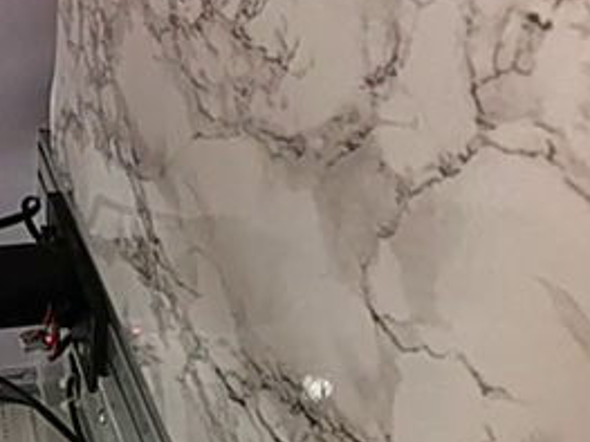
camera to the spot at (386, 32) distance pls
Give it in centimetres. About 18.1cm
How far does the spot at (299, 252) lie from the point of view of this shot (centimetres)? About 22.8cm
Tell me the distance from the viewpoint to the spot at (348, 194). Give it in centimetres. About 20.2cm
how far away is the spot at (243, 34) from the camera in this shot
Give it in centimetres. About 25.9cm
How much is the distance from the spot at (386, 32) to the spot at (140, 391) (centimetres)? About 28.9cm
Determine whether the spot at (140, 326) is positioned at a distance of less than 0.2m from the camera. No
